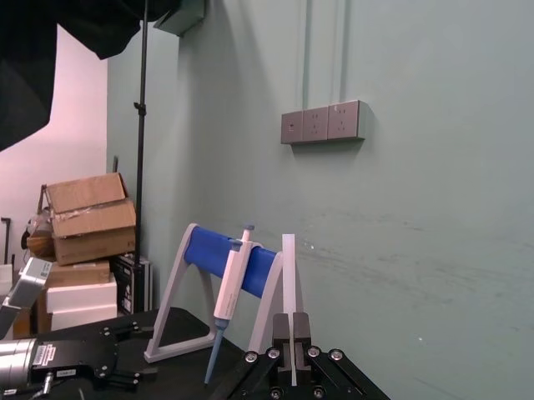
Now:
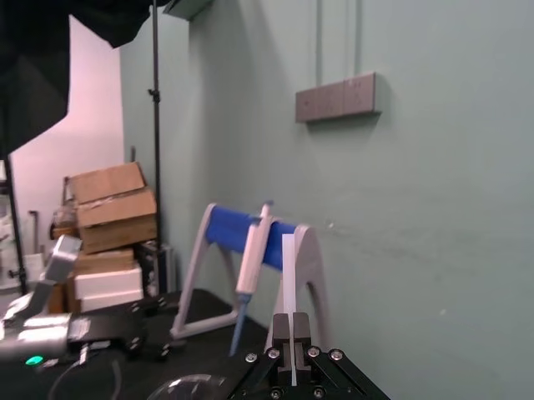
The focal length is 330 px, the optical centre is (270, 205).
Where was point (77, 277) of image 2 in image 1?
[48, 290]
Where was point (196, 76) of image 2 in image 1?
[184, 91]
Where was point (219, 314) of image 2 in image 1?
[196, 336]
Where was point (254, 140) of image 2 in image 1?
[238, 158]
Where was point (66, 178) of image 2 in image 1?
[43, 186]
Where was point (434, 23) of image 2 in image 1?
[416, 58]
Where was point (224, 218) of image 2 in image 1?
[205, 240]
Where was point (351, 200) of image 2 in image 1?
[333, 223]
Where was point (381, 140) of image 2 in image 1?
[364, 166]
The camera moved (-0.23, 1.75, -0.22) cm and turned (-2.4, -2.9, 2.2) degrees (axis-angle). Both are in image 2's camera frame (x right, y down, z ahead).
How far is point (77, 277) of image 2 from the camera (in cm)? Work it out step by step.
Same point in image 1: (48, 290)
Lens distortion: small
With the camera's turn undone = (48, 290) rotated by (2.4, 2.9, -2.2) degrees = (77, 281)
Shift in y = 281 - 277 = 4 px, too small to triangulate
Depth by eye ≈ 160.3 cm
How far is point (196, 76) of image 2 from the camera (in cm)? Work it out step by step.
Same point in image 1: (184, 91)
Lens distortion: small
With the camera's turn undone = (184, 91) rotated by (2.4, 2.9, -2.2) degrees = (196, 80)
Shift in y = 80 - 76 = 4 px, too small to triangulate
Depth by eye ≈ 145.9 cm
